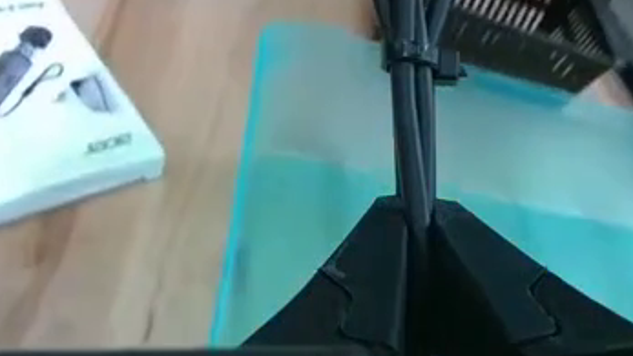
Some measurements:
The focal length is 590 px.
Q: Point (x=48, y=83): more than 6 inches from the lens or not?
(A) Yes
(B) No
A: A
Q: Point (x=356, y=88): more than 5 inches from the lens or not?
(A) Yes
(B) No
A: A
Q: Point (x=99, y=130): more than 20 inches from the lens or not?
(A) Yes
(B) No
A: B
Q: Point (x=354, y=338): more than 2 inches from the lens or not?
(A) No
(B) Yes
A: B
